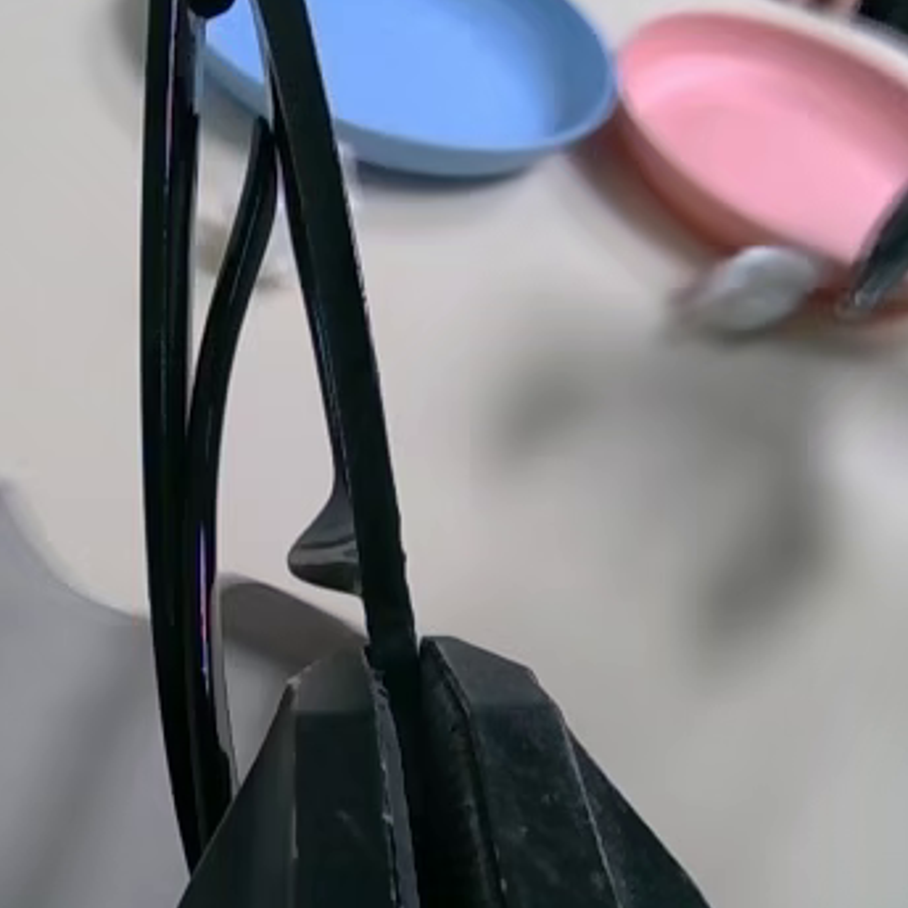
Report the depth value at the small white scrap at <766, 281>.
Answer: approximately 15.1 inches
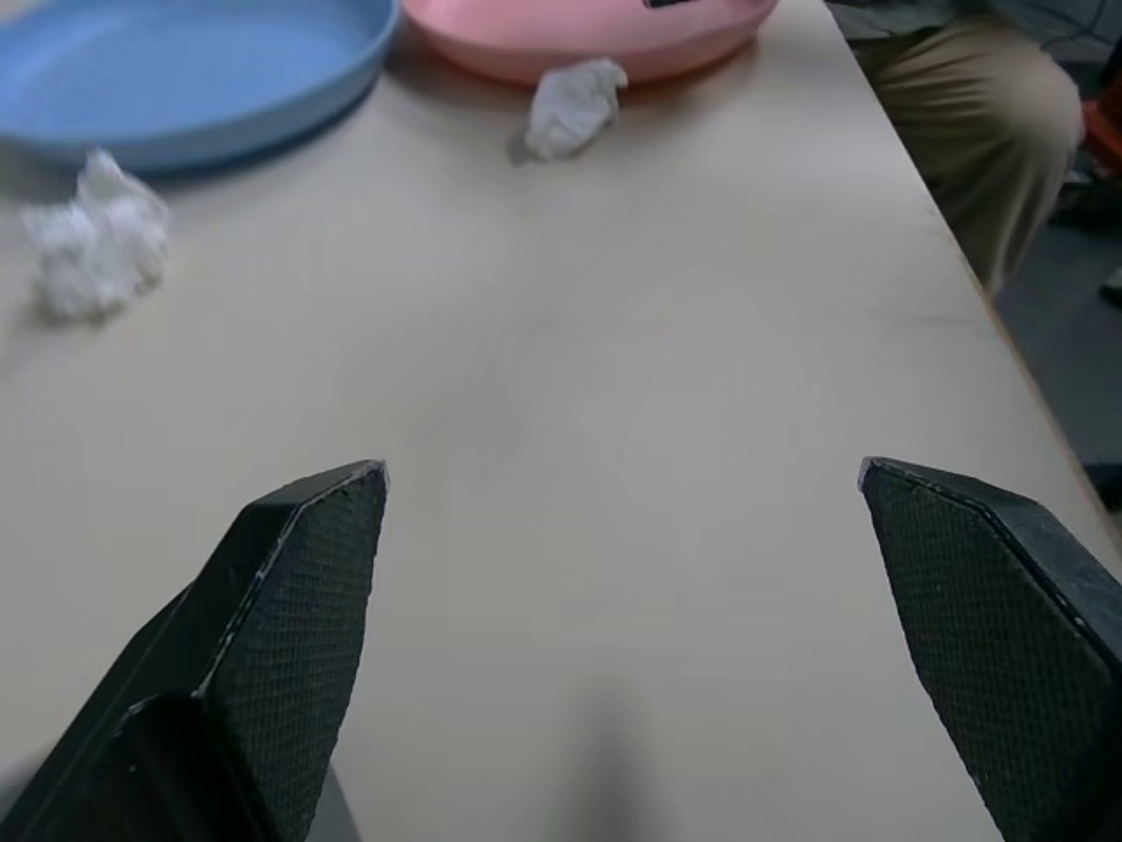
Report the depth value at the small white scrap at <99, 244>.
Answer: approximately 8.9 inches
